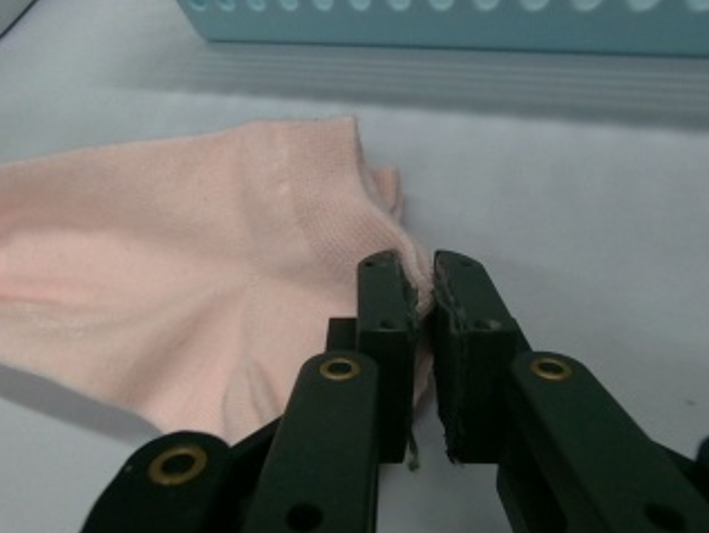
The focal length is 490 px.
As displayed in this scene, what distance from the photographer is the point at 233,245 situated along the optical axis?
13.5cm

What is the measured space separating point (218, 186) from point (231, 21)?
0.09 meters

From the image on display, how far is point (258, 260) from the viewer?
0.13m

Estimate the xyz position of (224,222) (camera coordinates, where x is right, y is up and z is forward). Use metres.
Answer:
(-0.037, 0.013, 0.142)

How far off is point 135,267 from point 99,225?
0.087ft

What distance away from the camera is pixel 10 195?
16.8 centimetres

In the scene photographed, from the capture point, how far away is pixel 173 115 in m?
0.20

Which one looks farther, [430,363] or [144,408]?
[144,408]

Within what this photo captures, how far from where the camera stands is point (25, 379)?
14.6cm

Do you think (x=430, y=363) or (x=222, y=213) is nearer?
(x=430, y=363)

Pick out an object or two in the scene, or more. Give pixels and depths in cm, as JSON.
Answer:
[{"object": "sock", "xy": [159, 267], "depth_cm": 14.2}]

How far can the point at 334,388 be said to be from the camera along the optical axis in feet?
0.22

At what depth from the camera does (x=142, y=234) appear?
0.15 metres

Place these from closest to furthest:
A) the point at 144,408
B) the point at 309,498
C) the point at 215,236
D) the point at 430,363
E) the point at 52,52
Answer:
the point at 309,498, the point at 430,363, the point at 144,408, the point at 215,236, the point at 52,52

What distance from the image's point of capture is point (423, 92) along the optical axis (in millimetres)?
168

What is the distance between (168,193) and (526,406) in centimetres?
12.8

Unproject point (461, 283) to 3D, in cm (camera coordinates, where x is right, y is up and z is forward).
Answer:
(1.9, -0.3, 8.6)

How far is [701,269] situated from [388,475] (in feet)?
0.29
